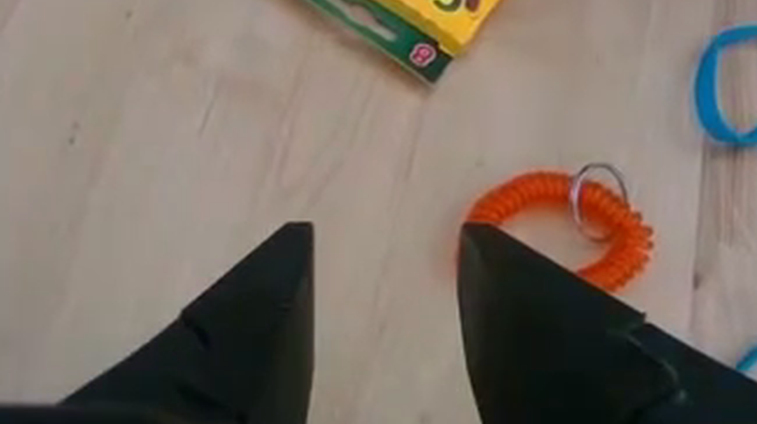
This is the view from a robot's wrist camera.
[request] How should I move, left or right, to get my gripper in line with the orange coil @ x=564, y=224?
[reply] Right
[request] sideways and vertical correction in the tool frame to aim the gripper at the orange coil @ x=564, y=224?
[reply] 68 mm to the right, 55 mm down
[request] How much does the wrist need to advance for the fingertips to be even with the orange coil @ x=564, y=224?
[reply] Approximately 116 mm
